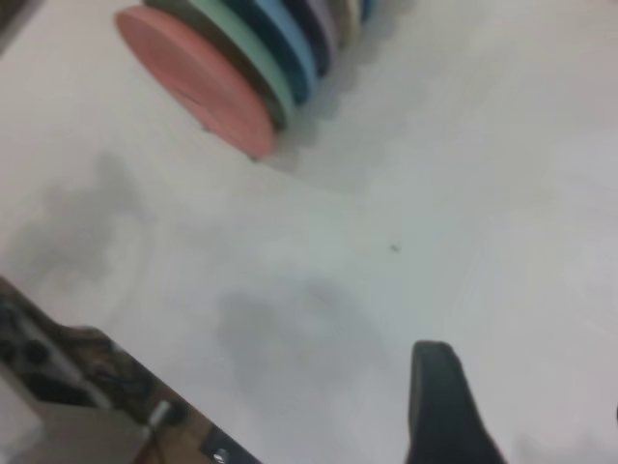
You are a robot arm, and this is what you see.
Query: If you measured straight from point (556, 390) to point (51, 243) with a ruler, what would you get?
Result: approximately 59.5 centimeters
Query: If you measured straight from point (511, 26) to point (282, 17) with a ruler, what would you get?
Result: approximately 27.0 centimeters
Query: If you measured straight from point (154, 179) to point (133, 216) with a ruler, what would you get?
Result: approximately 5.1 centimeters
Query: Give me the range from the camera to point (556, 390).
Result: approximately 49.6 centimeters
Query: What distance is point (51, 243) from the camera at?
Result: approximately 74.3 centimeters
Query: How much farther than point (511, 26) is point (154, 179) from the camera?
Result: approximately 9.4 centimeters
